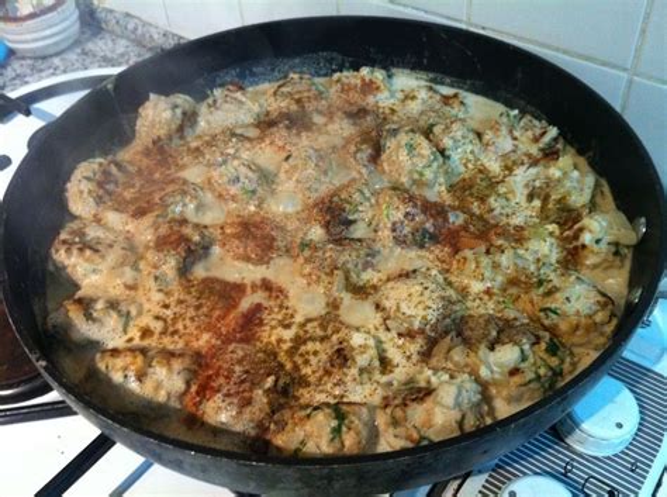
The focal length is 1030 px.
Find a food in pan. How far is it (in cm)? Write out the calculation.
Pixel: (341, 262)
Edges: (58, 266), (628, 258)
Size in pixels = √((628 − 58)² + (266 − 258)²) = 570 px
Real size ≈ 31.0 cm
Depth = focal length × real size ÷ size in pixels = 1030 × 31.0 ÷ 570 = 56.0 cm
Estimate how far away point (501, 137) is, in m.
0.61
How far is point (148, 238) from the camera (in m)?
0.58
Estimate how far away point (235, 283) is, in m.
0.56
